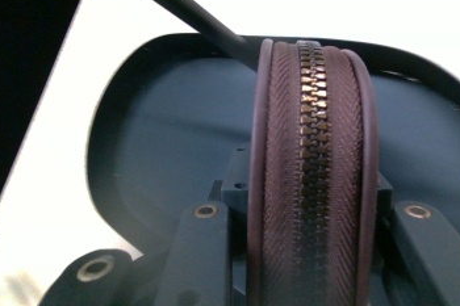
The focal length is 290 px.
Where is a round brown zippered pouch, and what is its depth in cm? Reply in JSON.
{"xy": [314, 138], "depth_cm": 6.6}
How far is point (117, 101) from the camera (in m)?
0.256
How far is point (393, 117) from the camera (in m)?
0.146
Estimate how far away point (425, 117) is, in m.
0.139
